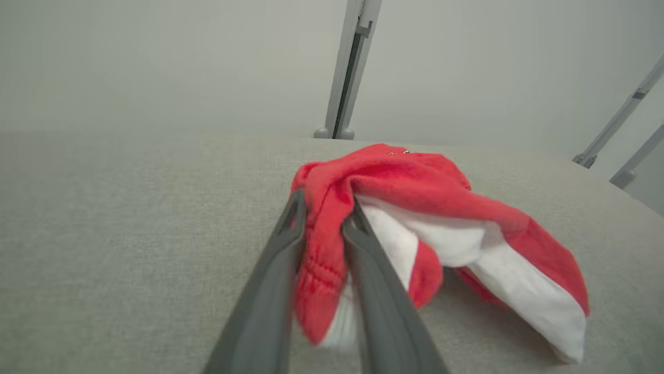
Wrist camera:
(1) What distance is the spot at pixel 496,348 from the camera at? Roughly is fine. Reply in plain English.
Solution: The spot at pixel 496,348 sits 170 mm from the camera.
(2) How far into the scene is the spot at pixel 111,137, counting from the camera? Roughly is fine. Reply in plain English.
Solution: In camera coordinates, the spot at pixel 111,137 has a depth of 302 mm.
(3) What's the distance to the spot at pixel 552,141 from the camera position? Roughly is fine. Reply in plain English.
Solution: From the viewpoint of this photo, the spot at pixel 552,141 is 875 mm away.
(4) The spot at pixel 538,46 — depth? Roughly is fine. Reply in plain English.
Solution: In this image, the depth of the spot at pixel 538,46 is roughly 655 mm.
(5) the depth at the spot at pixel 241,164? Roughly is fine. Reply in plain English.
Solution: Looking through the camera, the spot at pixel 241,164 is about 290 mm away.
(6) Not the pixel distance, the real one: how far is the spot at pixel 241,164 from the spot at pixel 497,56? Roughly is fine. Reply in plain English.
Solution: A straight line from the spot at pixel 241,164 to the spot at pixel 497,56 would be 719 mm long.
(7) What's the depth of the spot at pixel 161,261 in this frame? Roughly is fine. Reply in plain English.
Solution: The distance from the camera to the spot at pixel 161,261 is 179 mm.
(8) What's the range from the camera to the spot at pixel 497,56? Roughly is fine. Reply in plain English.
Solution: The spot at pixel 497,56 sits 655 mm from the camera.
